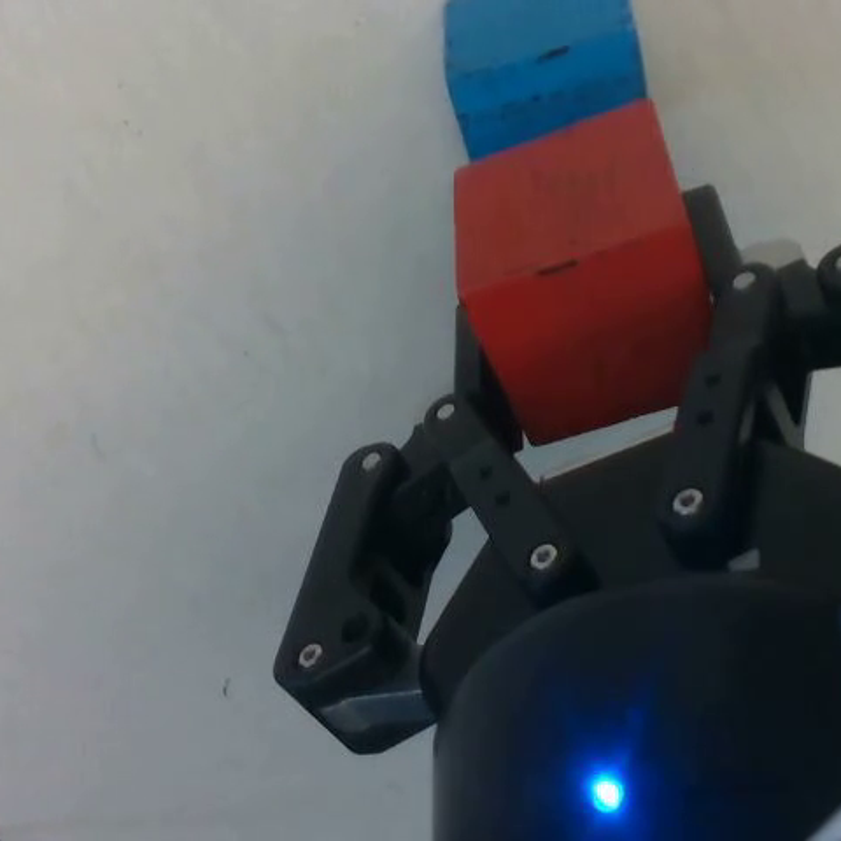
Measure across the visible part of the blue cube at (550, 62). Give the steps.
Actual span ≈ 4.9 cm
Edges: (447, 84), (637, 45)
Span in pixels = √((637 - 447)² + (84 - 45)²) = 194 px
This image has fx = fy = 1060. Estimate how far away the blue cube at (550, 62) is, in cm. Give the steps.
Distance from the camera = focal length · actual span / span in pixels = 1060 · 4.9 / 194 = 26.8 cm
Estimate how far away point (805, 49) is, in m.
0.320
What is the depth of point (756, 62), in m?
0.322
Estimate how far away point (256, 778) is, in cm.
60.9
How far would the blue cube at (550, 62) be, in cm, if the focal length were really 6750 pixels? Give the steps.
Distance from the camera = focal length · actual span / span in pixels = 6750 · 4.9 / 194 = 170.5 cm
